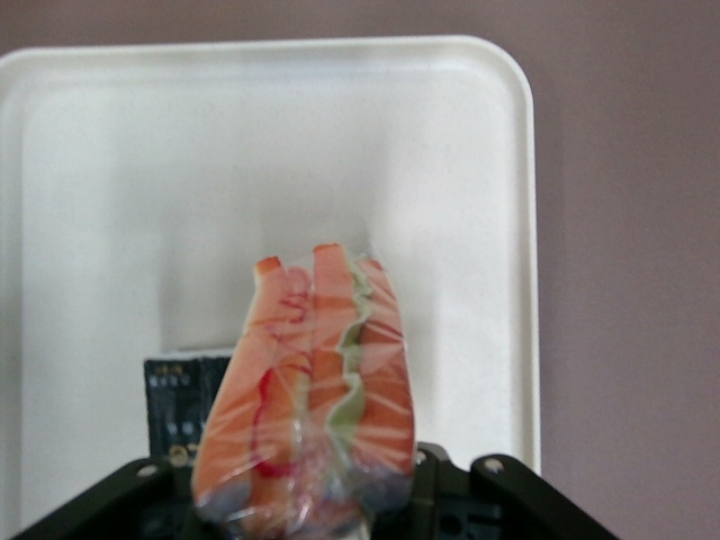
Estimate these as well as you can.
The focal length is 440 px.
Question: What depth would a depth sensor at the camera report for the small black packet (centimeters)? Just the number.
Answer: 18.3

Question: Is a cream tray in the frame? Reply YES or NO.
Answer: YES

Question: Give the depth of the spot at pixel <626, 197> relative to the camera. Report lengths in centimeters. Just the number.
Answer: 21.0

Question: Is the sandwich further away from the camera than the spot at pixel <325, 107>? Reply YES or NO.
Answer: NO

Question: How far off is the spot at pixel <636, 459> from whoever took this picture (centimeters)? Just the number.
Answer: 20.8

